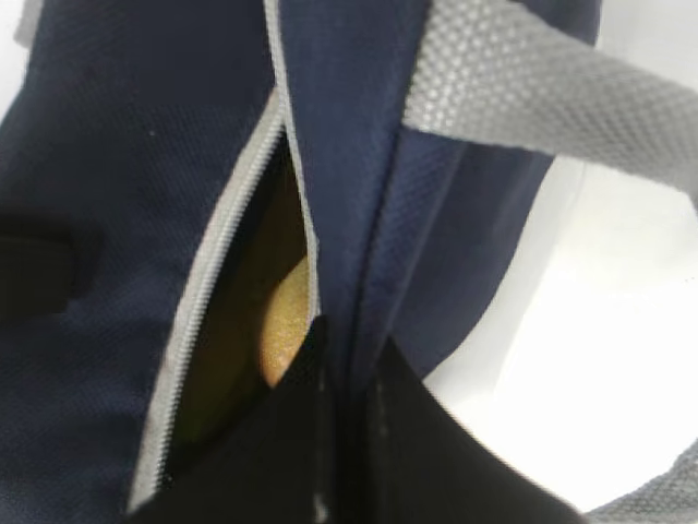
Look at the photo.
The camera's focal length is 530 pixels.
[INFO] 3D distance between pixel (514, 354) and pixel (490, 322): 21 millimeters
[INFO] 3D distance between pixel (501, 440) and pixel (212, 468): 255 millimeters
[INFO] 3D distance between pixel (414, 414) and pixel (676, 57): 254 millimeters
